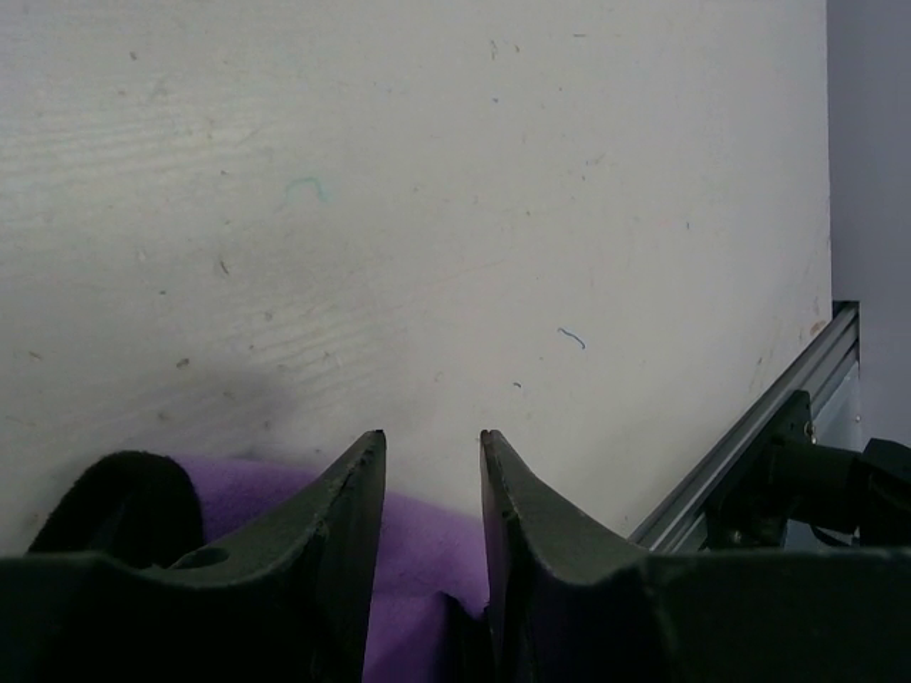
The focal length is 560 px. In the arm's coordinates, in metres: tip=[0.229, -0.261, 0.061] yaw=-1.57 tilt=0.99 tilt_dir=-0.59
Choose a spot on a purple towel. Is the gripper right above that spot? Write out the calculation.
Purple towel: pixel (432, 555)
Where the gripper would land: (335, 408)
Gap right in the picture ≈ 0.025 m
Gap up in the picture ≈ -0.052 m
Picture right, in the arm's axes = (cos(yaw), sin(yaw)) = (cos(-1.57), sin(-1.57)) = (0.001, -1.000)
Picture up, in the arm's axes = (-sin(yaw), cos(yaw)) = (1.000, 0.001)
Move = gap right × picture right + gap up × picture up = 0.025 × (0.001, -1.000) + (-0.052) × (1.000, 0.001) = (-0.052, -0.025) m
New position = tip + move = (0.229, -0.261) + (-0.052, -0.025) = (0.177, -0.286) m
Distance to move = √((-0.052)² + (-0.025)²) = 0.058 m
Lined up (within 0.02 m)? 0.058 ≥ 0.02, so no
